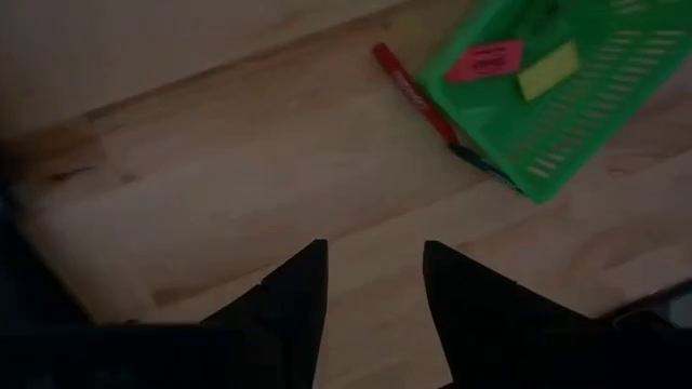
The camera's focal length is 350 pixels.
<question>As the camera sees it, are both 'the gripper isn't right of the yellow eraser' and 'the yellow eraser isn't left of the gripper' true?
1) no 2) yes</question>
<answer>2</answer>
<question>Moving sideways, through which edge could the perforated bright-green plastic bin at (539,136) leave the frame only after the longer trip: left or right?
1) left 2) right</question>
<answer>1</answer>
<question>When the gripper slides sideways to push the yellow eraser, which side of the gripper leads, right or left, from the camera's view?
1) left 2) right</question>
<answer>2</answer>
